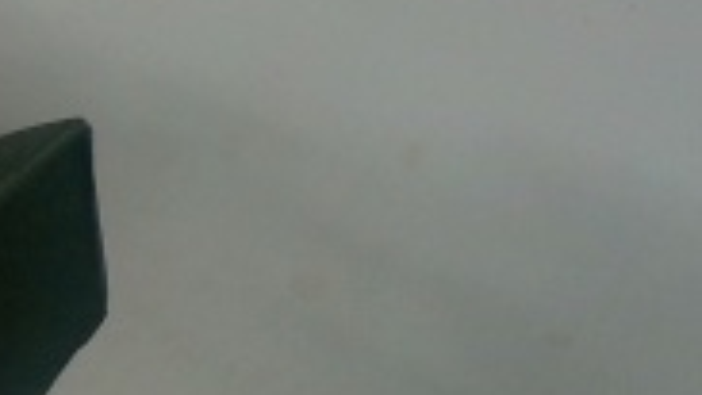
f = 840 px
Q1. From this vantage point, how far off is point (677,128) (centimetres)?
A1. about 20.8 centimetres

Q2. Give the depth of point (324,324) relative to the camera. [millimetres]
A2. about 195 millimetres

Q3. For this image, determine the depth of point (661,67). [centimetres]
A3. about 21.7 centimetres

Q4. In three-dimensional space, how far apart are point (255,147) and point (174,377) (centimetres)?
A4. about 5.9 centimetres

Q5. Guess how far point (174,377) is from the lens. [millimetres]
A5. about 192 millimetres

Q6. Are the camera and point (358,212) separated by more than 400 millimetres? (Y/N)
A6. N

